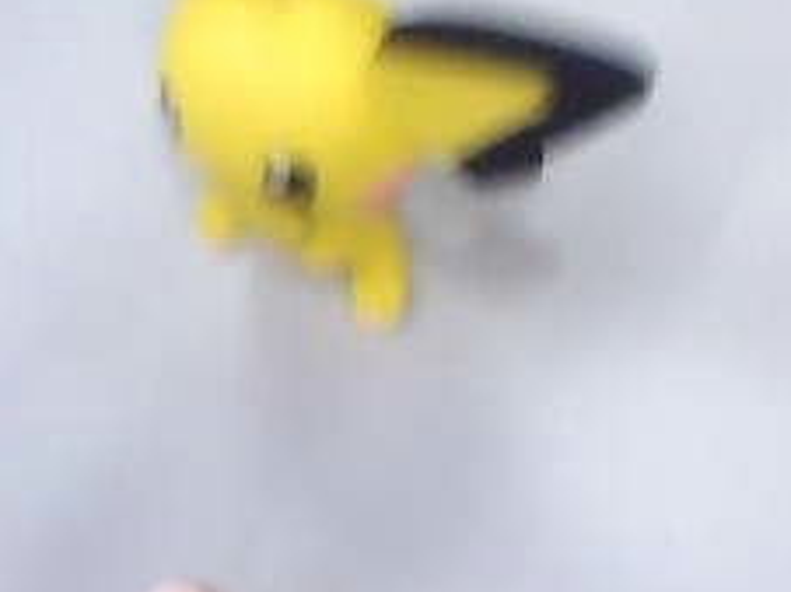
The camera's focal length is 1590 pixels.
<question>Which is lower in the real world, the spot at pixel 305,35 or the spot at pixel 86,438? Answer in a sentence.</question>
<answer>It's the spot at pixel 86,438.</answer>
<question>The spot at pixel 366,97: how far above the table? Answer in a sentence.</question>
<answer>Its height is 45 mm.</answer>
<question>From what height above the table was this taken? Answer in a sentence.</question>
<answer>The camera is at 184 mm.</answer>
